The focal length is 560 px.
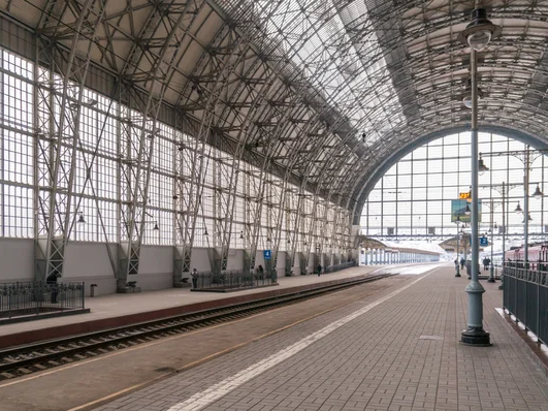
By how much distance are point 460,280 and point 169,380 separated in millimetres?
45770

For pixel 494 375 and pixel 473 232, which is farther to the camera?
pixel 473 232

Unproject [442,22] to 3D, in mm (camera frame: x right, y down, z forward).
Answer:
(13332, -14518, 43773)

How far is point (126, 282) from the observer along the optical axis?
3427cm

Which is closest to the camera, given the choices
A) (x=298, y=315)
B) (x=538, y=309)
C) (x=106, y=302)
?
(x=538, y=309)

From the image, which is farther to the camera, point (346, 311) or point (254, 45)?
point (254, 45)

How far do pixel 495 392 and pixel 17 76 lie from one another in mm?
25401

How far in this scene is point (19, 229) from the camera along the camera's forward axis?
27098mm

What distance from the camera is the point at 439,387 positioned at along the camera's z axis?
943 cm

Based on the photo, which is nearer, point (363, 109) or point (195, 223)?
point (195, 223)

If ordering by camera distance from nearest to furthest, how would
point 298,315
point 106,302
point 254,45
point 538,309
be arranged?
point 538,309, point 298,315, point 106,302, point 254,45

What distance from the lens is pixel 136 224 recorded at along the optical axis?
36.9 meters

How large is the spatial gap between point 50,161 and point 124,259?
845 centimetres

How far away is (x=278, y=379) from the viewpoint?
10095 millimetres

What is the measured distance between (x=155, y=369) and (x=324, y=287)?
32685mm

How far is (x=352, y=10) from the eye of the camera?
42924mm

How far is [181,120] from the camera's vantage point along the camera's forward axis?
137 feet

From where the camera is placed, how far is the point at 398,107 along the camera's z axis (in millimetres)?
71741

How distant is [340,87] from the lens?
5124cm

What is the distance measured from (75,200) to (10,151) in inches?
196

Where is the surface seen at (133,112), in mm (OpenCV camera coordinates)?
(-9076, -6043, 36239)

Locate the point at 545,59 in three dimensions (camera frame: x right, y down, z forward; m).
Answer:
(27.42, -14.76, 55.55)

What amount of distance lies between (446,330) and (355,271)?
62.7m
